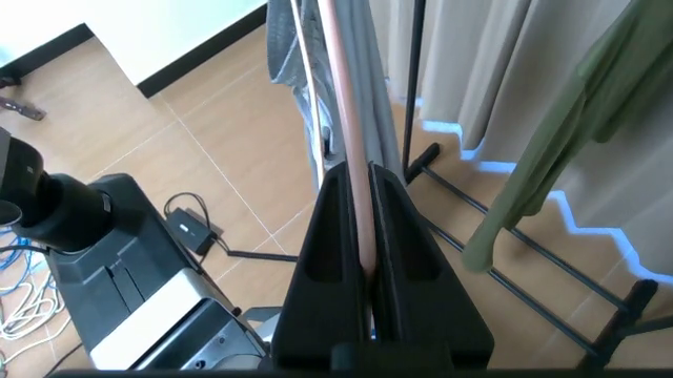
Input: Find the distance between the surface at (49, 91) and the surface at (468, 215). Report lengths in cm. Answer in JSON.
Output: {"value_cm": 222.0}
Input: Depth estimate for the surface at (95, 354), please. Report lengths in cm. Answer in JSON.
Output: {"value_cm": 36.8}
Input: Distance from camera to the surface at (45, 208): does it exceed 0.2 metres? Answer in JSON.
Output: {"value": true}
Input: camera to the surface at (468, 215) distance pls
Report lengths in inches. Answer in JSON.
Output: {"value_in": 43.9}
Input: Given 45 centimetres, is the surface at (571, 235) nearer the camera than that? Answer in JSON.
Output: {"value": false}
